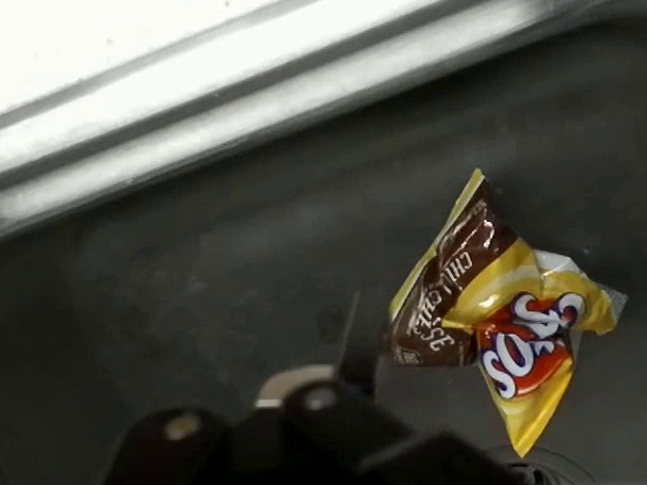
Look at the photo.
Please report the distance between the lens and the spot at pixel (640, 246).
a. 21.7 centimetres
b. 37.6 centimetres
Answer:
b
Q: distance between the spot at pixel (375, 220) and the spot at pixel (219, 356)?
a. 7.0 centimetres
b. 12.6 centimetres
c. 3.9 centimetres
d. 22.5 centimetres
Answer:
b
From the camera, how far is the spot at pixel (375, 220)?
a. 24.4 centimetres
b. 8.2 centimetres
c. 42.0 centimetres
d. 14.2 centimetres
Answer:
c
Could you estimate how far the spot at pixel (219, 356) is from the camera?
a. 102.4 centimetres
b. 46.7 centimetres
c. 21.3 centimetres
d. 224.5 centimetres
Answer:
b
Can you tell how far the spot at pixel (388, 156) is from the camera?
a. 40.6 centimetres
b. 75.3 centimetres
c. 21.9 centimetres
d. 139.8 centimetres
Answer:
a
